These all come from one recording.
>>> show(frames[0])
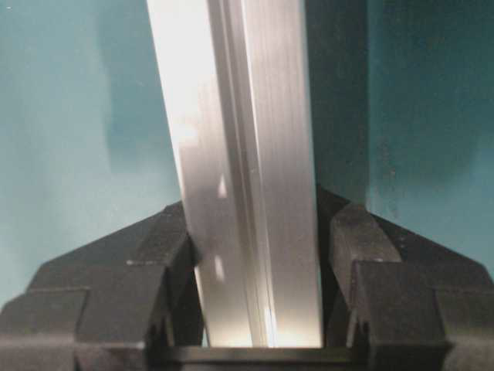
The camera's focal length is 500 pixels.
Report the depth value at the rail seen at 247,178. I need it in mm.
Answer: 114
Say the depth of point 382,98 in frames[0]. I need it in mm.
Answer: 156
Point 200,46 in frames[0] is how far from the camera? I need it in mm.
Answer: 101
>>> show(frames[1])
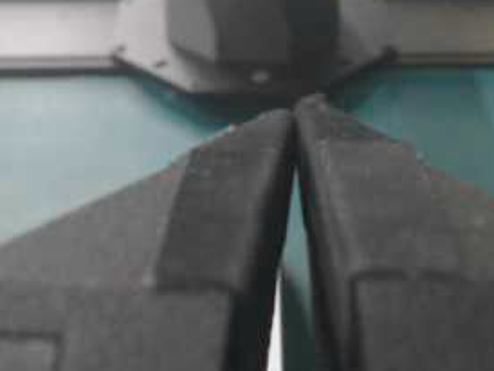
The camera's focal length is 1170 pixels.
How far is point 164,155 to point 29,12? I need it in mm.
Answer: 236
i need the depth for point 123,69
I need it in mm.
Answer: 796
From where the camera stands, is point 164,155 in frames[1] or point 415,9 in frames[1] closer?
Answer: point 164,155 in frames[1]
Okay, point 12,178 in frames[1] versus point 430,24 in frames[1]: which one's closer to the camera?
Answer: point 12,178 in frames[1]
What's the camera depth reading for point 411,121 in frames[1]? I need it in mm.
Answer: 746
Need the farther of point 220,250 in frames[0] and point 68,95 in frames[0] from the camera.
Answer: point 68,95 in frames[0]
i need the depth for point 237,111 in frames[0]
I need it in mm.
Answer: 108
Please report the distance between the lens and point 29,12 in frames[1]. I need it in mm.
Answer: 884
